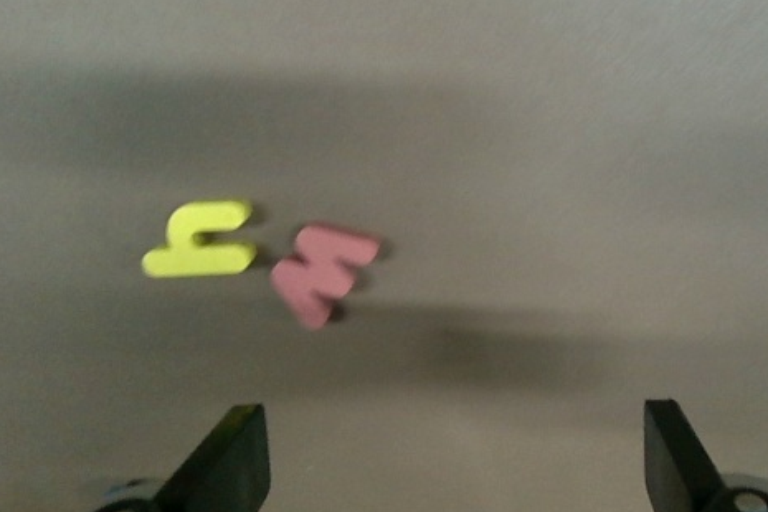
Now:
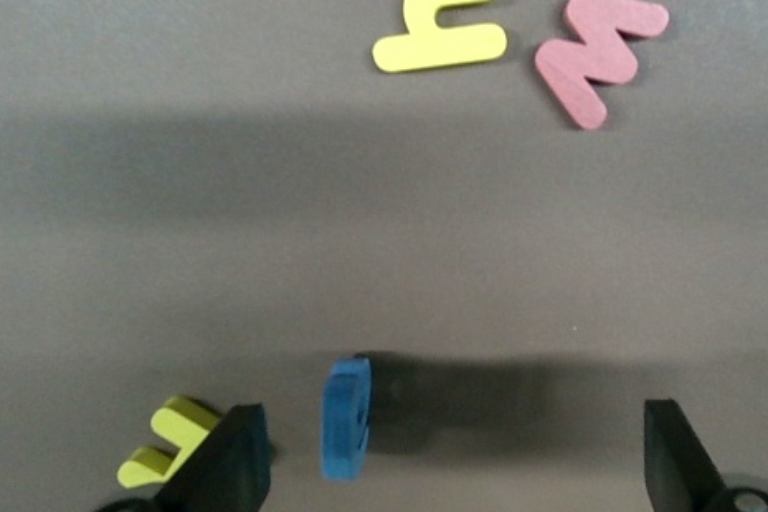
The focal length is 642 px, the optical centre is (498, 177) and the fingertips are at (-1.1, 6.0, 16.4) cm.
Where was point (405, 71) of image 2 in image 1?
[167, 278]
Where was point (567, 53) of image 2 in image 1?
[296, 272]
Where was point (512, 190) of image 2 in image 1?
[255, 368]
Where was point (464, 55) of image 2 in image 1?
[214, 269]
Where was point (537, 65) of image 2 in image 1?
[273, 279]
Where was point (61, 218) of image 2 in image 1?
out of view
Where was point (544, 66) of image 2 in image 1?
[277, 281]
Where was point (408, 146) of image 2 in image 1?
[171, 331]
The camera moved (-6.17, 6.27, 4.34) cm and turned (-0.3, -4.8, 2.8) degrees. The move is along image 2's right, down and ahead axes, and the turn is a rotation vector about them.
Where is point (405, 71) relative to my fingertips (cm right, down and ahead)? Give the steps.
Match in image 1: (167, 278)
Lens distortion: small
With the camera's turn undone = (167, 278) rotated by (0.3, 4.8, -2.8) degrees = (238, 285)
Parallax in y = 285 - 71 = 214 px
Pixels from centre = 285 - 177 = 108 px
Depth = (focal length * move down - pixels from centre * move ahead) / parallax = (642 * 6.27 - 108 * 4.34) / 214 = (4025.34 - 468.72) / 214 = 3556.62 / 214 = 16.6 cm
Right of the camera = (x - centre x) * depth / focal length = (405 - 498) * 16.6 / 642 = -2.4 cm
Down from the camera = (y - centre y) * depth / focal length = (71 - 177) * 16.6 / 642 = -2.7 cm
Offset = (right, down, depth) - fingertips = (-2.4, -2.7, 16.6) - (-1.1, 6.0, 16.4) = (-1.3, -8.7, 0.2) cm
Would the fingertips close on that exact spot? no
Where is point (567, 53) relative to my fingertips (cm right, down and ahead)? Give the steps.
Match in image 1: (296, 272)
Lens distortion: small
With the camera's turn undone = (296, 272) rotated by (0.3, 4.8, -2.8) degrees = (358, 275)
Parallax in y = 275 - 53 = 222 px
Pixels from centre = 275 - 177 = 98 px
Depth = (focal length * move down - pixels from centre * move ahead) / parallax = (642 * 6.27 - 98 * 4.34) / 222 = (4025.34 - 425.32) / 222 = 3600.02 / 222 = 16.2 cm
Right of the camera = (x - centre x) * depth / focal length = (567 - 498) * 16.2 / 642 = 1.7 cm
Down from the camera = (y - centre y) * depth / focal length = (53 - 177) * 16.2 / 642 = -3.1 cm
Offset = (right, down, depth) - fingertips = (1.7, -3.1, 16.2) - (-1.1, 6.0, 16.4) = (2.8, -9.1, -0.2) cm
Would the fingertips close on that exact spot? no
